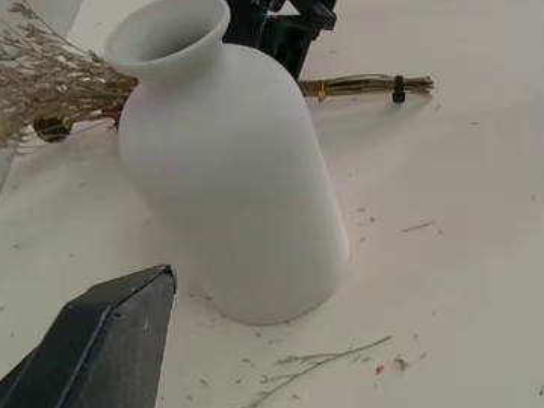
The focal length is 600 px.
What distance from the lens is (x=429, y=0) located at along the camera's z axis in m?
0.43

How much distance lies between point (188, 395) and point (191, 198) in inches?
3.92

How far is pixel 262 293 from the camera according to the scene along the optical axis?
0.849 ft

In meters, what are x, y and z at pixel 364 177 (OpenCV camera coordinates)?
(0.051, -0.014, 0.327)

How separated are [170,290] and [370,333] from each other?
0.576 feet

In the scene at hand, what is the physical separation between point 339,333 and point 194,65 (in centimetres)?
13.3

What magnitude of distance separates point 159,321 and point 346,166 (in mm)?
252

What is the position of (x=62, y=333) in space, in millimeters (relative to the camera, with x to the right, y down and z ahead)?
(-26, 16, 75)

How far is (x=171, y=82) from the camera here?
20.4 centimetres

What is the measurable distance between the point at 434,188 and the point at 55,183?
0.25m

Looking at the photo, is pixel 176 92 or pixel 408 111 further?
pixel 408 111

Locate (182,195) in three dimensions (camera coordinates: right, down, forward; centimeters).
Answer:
(-3.2, -0.3, 21.9)

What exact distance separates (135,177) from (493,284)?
159 millimetres

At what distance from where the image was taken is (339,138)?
35.6 centimetres

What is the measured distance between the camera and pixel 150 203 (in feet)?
0.76

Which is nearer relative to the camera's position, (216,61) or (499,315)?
(216,61)

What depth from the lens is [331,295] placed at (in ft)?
0.92

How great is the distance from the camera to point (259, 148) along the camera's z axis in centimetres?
21.6

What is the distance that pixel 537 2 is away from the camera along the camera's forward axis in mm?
395

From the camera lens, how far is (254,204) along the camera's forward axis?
0.23 m

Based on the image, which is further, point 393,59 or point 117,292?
point 393,59

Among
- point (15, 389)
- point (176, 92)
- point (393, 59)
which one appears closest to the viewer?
point (15, 389)

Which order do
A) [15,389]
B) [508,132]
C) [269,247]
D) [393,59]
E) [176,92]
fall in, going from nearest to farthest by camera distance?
[15,389] → [176,92] → [269,247] → [508,132] → [393,59]
